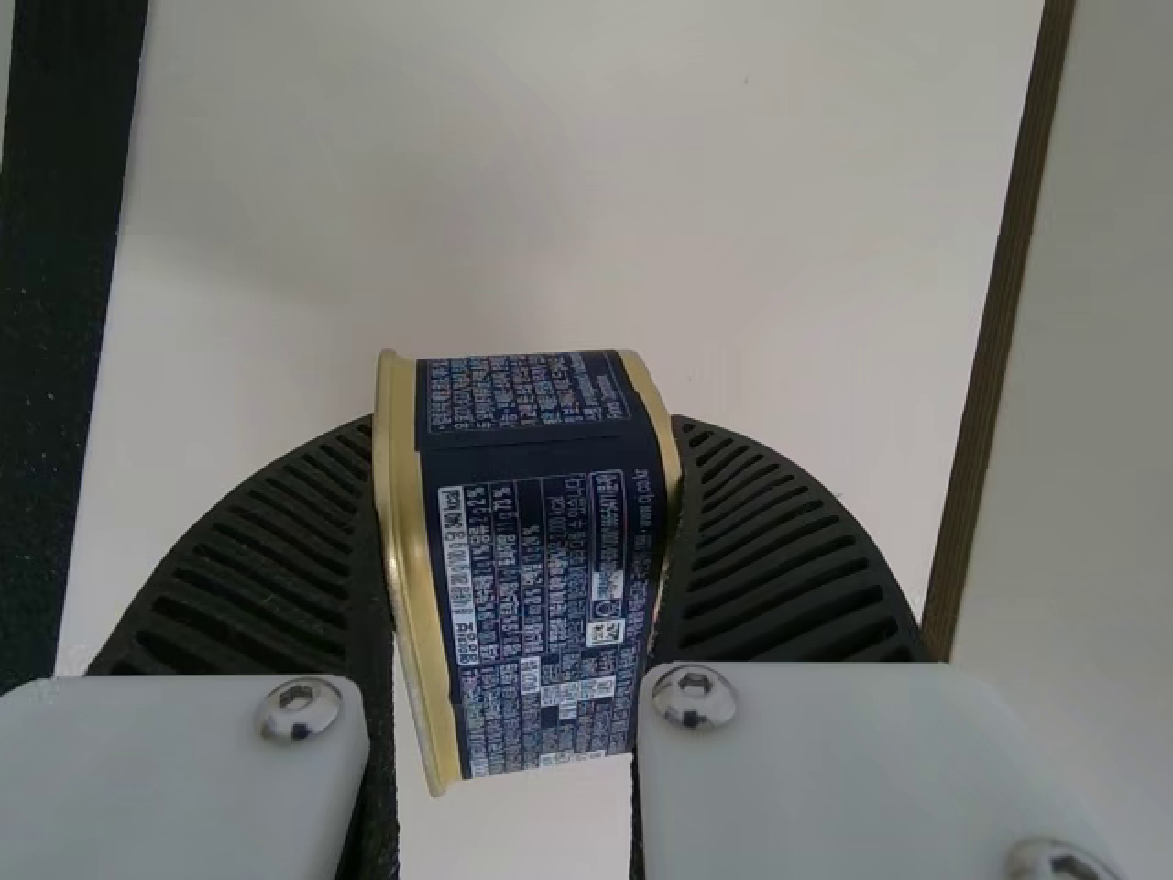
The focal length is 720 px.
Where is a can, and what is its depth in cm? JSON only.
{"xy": [526, 468], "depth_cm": 10.3}
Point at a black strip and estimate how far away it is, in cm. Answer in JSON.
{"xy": [76, 46], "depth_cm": 16.5}
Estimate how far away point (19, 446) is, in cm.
17.0
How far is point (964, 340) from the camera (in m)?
0.280
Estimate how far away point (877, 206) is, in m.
0.256
